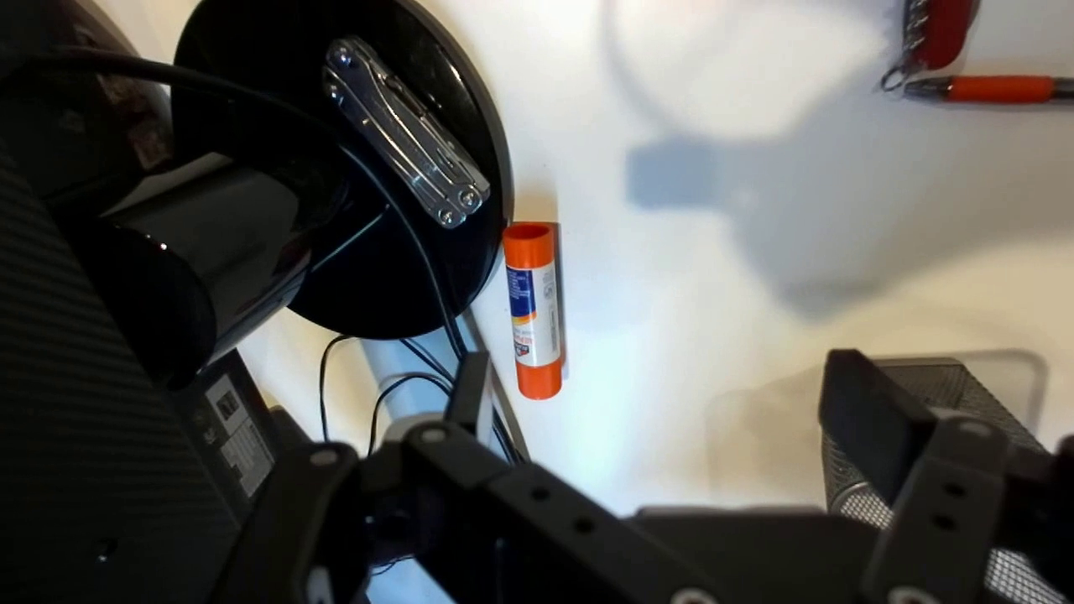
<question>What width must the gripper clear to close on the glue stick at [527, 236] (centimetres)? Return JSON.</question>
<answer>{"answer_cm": 2.6}</answer>
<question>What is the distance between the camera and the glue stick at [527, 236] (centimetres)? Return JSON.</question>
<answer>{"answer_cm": 31.8}</answer>
